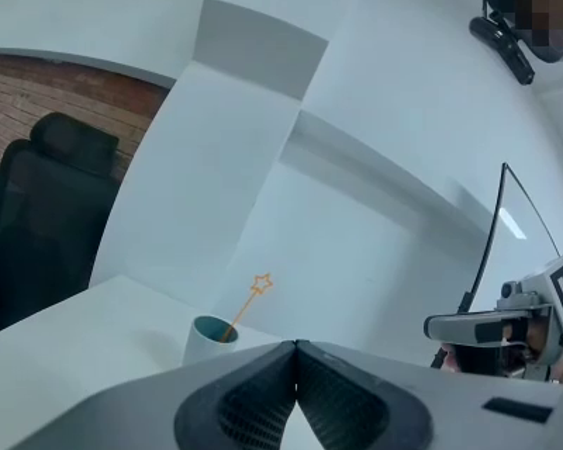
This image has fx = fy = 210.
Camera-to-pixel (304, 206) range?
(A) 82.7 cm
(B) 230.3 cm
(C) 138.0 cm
A
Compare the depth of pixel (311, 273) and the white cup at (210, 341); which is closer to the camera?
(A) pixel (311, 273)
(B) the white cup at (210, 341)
B
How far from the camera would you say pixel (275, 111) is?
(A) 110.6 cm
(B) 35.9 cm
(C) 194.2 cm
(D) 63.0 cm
D
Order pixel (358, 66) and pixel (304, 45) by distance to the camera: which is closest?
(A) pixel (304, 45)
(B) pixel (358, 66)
A
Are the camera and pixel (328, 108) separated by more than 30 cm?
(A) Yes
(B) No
A
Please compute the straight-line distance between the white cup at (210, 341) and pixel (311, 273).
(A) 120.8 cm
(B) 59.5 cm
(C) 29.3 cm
B
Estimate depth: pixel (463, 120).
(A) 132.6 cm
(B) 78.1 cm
B
